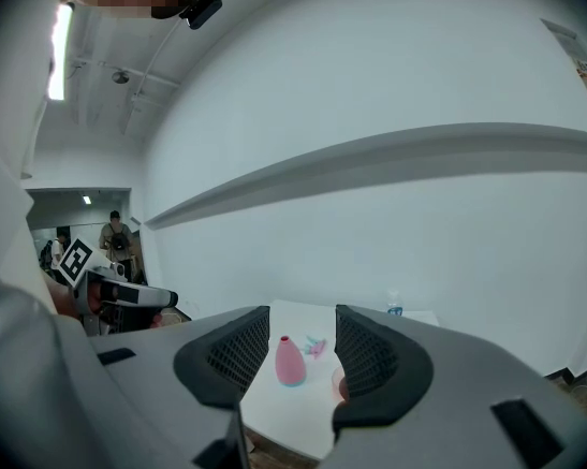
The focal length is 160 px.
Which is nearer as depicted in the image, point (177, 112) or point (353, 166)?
point (353, 166)

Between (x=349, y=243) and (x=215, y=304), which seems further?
(x=215, y=304)

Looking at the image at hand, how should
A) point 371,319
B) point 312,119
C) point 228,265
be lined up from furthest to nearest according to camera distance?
point 228,265 → point 312,119 → point 371,319

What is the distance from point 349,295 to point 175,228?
6.757 feet

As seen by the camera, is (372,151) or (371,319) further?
(372,151)

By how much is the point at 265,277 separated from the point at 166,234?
6.235 feet

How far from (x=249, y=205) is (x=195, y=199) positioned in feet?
1.865

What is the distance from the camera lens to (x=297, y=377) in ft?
1.174

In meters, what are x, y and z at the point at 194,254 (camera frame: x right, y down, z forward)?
(-1.022, 0.216, 1.551)

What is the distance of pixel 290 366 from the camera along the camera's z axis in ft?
1.170

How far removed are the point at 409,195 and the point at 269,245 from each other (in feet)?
2.571

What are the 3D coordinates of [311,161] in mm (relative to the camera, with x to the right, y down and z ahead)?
(86, -351, 736)

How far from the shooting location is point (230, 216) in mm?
1171

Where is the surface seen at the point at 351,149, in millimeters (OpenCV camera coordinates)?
(245, -361, 619)

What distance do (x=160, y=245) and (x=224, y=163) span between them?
2.276 metres

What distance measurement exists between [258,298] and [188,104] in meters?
1.913

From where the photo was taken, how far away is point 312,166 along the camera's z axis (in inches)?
31.12

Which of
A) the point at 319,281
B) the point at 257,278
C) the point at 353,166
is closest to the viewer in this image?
the point at 353,166

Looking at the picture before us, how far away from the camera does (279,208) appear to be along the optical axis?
926 mm

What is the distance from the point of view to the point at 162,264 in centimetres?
229.9

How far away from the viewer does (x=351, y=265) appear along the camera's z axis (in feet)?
2.434

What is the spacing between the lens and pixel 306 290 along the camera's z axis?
0.887m

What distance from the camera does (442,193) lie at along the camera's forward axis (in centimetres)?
50.3
